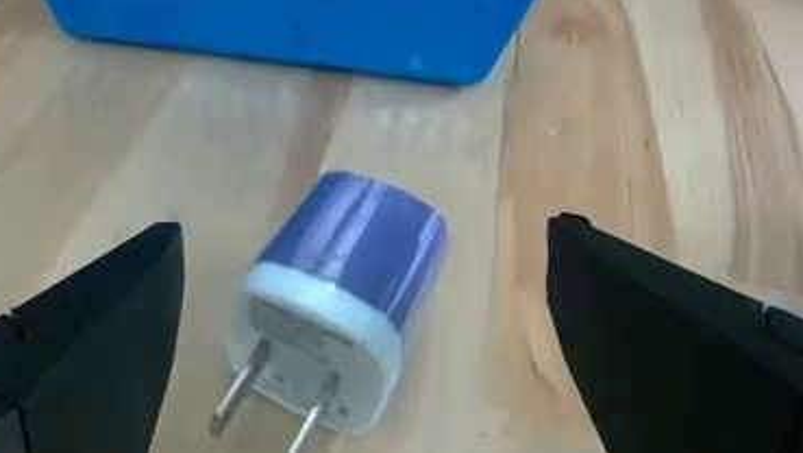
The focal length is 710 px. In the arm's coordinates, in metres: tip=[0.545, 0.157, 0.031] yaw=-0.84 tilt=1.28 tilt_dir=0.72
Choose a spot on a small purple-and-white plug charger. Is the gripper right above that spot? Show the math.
Small purple-and-white plug charger: at (329, 305)
Spot straight below the gripper: (378, 291)
Gap right in the image ≈ -0.008 m
Gap up in the image ≈ -0.003 m
Image right, in the arm's axes = (cos(yaw), sin(yaw)) = (cos(-0.84), sin(-0.84)) = (0.667, -0.745)
Image up, in the arm's axes = (-sin(yaw), cos(yaw)) = (0.745, 0.667)
Move = gap right × image right + gap up × image up = -0.008 × (0.667, -0.745) + (-0.003) × (0.745, 0.667) = (-0.008, 0.004) m
Target = tip + move = (0.545, 0.157) + (-0.008, 0.004) = (0.537, 0.161) m
Length of the move = √((-0.008)² + 0.004²) = 0.009 m
Lined up (within 0.02 m)? 0.009 < 0.02, so yes
